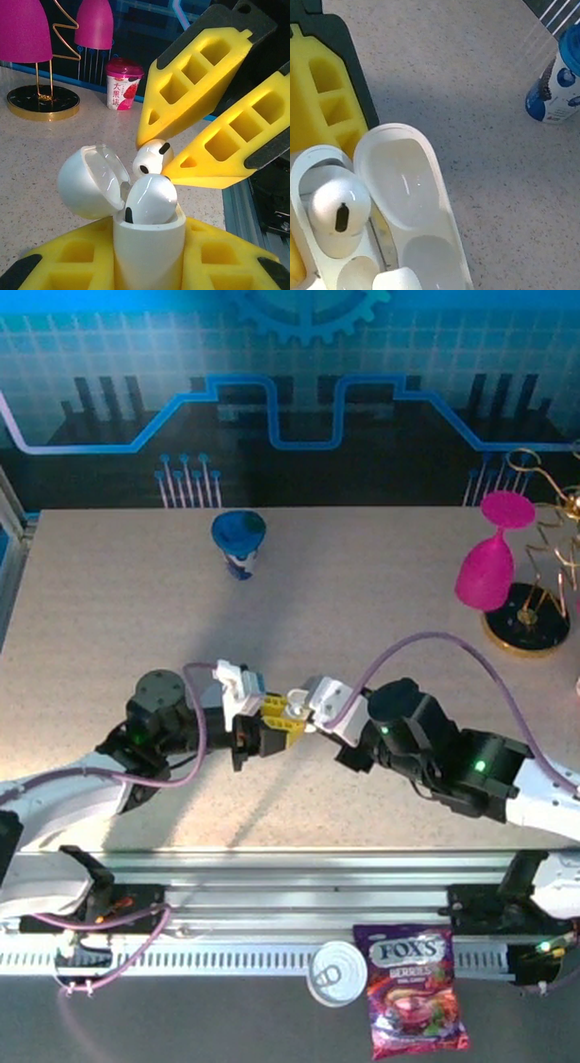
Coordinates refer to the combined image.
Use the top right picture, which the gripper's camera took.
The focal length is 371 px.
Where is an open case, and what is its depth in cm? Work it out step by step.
Position in the image: (412, 189)
Endpoints: (293, 234), (452, 211)
Size in pixels = sqrt((452 - 293)^2 + (234 - 211)^2) = 161 px
Real size ≈ 4.0 cm
Distance from the camera = focal length * real size / size in pixels = 371 * 4.0 / 161 = 9.2 cm
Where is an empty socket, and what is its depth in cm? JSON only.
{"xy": [356, 286], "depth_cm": 9.5}
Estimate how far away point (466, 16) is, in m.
0.56
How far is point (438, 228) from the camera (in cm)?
9.8
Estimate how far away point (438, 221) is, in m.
0.10
